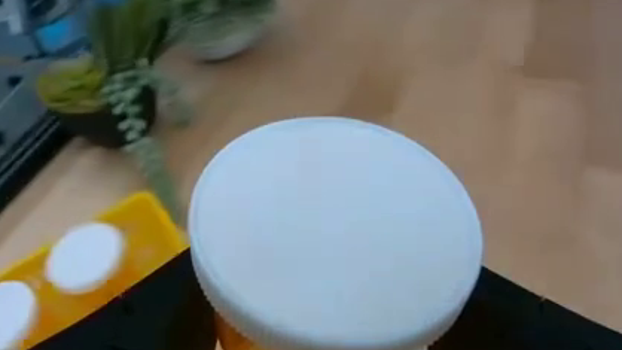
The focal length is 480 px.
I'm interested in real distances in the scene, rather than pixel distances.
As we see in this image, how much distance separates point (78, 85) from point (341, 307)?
38.0 cm

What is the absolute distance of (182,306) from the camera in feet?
0.237

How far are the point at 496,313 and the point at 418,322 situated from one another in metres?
0.014

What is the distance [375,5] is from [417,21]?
59mm

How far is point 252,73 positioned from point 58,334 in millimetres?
444

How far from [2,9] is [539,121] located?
165.4 centimetres

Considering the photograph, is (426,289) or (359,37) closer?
(426,289)

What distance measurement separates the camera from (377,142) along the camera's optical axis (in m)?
0.085

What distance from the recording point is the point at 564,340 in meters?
0.064

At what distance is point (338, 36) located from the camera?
20.36 inches

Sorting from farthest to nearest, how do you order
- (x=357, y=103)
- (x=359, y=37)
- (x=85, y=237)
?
1. (x=359, y=37)
2. (x=357, y=103)
3. (x=85, y=237)

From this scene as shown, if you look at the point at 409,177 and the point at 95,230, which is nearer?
the point at 409,177

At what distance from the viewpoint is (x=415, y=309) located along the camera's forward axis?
6.6 centimetres

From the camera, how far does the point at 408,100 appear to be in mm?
434

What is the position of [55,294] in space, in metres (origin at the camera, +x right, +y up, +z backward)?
(-0.140, -0.065, -0.249)

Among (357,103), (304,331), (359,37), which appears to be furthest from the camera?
(359,37)

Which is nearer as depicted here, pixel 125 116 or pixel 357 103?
pixel 125 116

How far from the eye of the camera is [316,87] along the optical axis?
459mm

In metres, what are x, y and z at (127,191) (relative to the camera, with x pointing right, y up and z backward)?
(-0.153, -0.014, -0.387)

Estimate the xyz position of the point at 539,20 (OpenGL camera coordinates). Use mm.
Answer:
(222, 152, -497)

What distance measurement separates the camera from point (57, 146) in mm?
432

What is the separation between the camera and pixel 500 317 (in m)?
0.070

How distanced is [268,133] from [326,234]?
0.022m
